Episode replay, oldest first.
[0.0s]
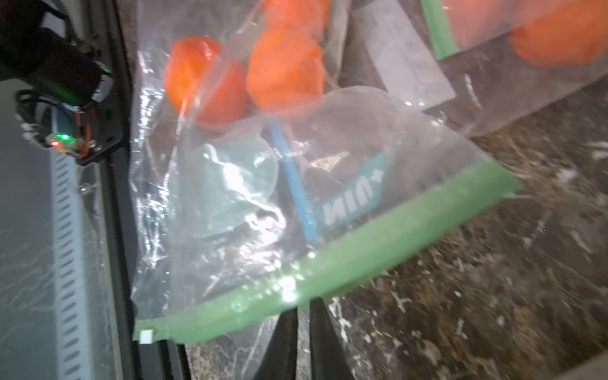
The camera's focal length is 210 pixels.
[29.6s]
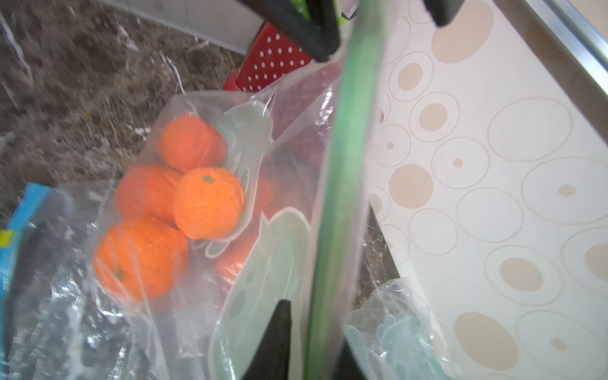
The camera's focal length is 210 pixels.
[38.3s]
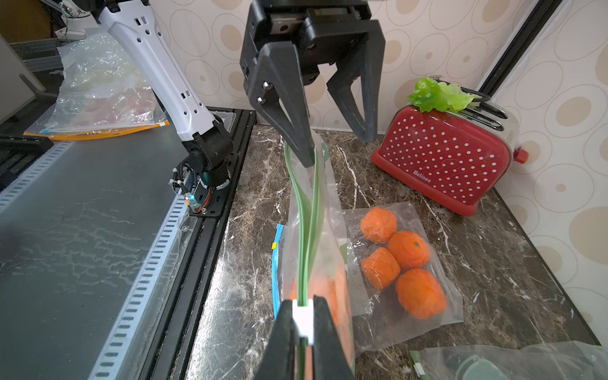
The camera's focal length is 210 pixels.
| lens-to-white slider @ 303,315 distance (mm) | 80 |
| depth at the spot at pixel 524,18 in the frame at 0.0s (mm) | 134 |
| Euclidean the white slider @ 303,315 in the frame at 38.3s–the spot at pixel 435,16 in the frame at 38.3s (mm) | 732 |
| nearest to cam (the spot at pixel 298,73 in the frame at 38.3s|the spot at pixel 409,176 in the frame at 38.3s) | spot at pixel 298,73 in the frame at 38.3s |
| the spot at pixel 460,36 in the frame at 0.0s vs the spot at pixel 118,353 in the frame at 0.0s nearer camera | spot at pixel 460,36 in the frame at 0.0s |
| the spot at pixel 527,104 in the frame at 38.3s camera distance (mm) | 560 |
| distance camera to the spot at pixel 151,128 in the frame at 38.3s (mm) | 638 |
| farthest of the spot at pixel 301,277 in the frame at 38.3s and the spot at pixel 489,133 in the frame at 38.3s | spot at pixel 489,133 in the frame at 38.3s |
